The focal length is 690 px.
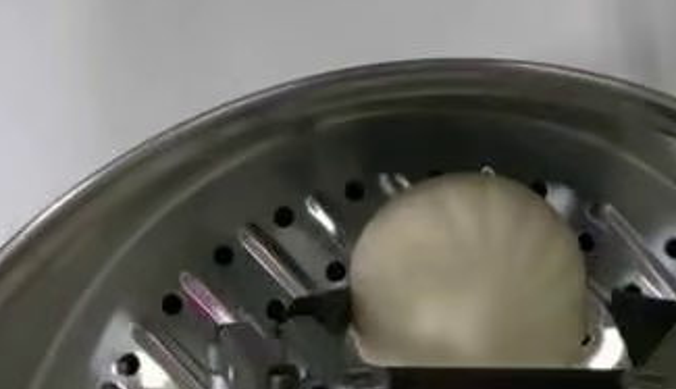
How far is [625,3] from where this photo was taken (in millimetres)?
369

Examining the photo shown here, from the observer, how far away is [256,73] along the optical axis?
1.243ft

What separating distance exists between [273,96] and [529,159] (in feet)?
0.32

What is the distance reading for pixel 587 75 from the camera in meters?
0.15

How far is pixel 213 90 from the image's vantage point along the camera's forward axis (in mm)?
380

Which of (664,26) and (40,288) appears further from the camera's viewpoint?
(664,26)

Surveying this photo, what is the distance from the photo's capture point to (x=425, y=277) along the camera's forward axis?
0.647 ft

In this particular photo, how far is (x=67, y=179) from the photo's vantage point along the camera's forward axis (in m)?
0.39

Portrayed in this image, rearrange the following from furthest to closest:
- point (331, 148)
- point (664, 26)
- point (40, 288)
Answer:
point (664, 26), point (331, 148), point (40, 288)

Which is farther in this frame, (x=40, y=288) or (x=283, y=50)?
(x=283, y=50)

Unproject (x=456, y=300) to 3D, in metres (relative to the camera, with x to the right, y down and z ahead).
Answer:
(0.035, 0.031, 0.201)

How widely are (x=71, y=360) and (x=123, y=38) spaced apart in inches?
8.13

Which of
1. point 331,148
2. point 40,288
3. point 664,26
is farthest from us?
point 664,26

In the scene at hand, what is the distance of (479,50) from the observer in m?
0.37

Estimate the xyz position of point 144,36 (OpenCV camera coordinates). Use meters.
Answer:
(-0.100, -0.084, 0.379)

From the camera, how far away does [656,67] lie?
1.213 feet

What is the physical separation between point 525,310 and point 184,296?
0.356ft

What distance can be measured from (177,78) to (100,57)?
1.59 inches

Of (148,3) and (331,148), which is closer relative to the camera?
(331,148)

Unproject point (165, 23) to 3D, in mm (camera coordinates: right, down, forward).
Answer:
(-90, -91, 379)

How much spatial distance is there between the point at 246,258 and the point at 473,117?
0.09m

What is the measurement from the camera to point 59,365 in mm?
221

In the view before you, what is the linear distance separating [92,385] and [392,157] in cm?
11.6
